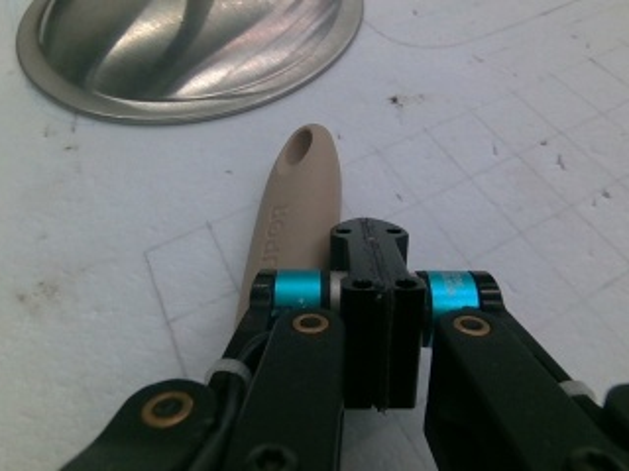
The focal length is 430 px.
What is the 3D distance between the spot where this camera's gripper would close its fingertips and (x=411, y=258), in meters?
0.017

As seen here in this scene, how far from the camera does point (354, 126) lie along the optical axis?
148 mm

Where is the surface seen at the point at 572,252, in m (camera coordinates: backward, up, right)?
(-0.118, -0.005, 0.073)

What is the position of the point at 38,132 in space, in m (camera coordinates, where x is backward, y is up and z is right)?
(-0.152, 0.037, -0.098)

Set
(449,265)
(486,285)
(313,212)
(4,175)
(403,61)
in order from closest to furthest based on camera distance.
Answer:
(486,285)
(313,212)
(449,265)
(4,175)
(403,61)

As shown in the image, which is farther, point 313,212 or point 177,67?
point 177,67

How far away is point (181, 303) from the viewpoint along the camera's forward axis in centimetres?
11.5

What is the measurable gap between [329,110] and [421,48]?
2.05 inches

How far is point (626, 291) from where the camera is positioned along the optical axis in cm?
11.2

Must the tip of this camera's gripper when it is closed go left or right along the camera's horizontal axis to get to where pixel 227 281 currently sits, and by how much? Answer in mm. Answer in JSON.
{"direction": "left", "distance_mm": 36}

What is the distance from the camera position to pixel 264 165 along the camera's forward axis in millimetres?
140

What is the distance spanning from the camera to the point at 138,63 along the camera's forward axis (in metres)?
0.161

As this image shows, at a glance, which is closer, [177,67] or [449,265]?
[449,265]

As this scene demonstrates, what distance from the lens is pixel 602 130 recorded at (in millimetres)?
143

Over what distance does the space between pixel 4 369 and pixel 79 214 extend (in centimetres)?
4.7

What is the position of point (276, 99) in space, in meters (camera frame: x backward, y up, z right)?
(-0.156, 0.050, -0.014)

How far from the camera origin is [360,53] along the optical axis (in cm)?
17.0

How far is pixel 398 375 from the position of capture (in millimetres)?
72

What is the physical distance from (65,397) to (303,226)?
0.232 ft

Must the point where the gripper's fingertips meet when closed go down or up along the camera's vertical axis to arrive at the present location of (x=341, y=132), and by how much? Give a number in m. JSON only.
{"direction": "up", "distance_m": 0.043}

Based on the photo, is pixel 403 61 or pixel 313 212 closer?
pixel 313 212

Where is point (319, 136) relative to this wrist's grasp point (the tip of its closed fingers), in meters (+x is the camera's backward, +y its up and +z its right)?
(-0.008, 0.036, -0.010)

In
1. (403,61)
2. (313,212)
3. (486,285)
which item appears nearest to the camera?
(486,285)

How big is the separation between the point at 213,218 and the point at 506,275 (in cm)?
8.6

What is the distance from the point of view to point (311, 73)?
0.161 meters

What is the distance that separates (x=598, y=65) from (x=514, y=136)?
0.184ft

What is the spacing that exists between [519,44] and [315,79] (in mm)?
85
